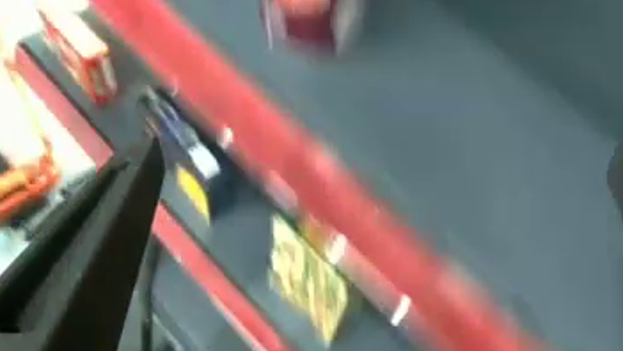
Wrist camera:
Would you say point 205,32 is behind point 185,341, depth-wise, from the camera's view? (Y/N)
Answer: N
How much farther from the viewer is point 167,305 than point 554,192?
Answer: 0.734 m
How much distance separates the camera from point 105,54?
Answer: 0.761 m
